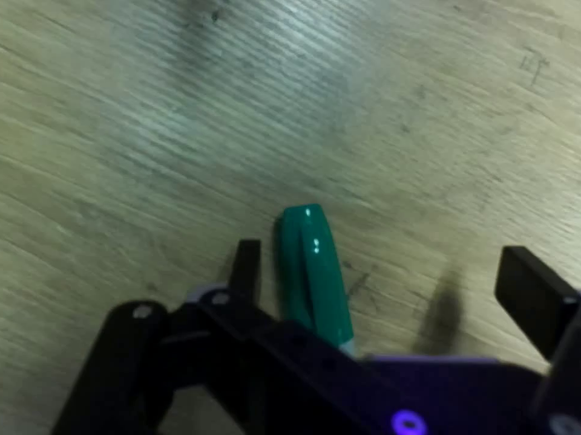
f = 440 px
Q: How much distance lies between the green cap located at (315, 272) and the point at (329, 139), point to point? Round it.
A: 2 in
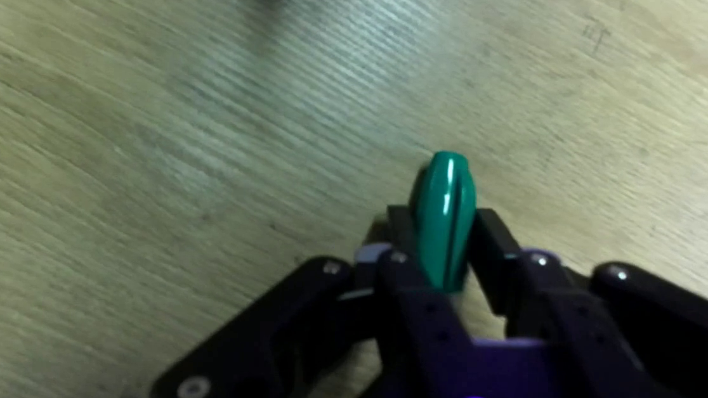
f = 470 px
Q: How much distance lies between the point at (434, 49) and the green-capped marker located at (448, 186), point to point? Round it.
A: 3 in
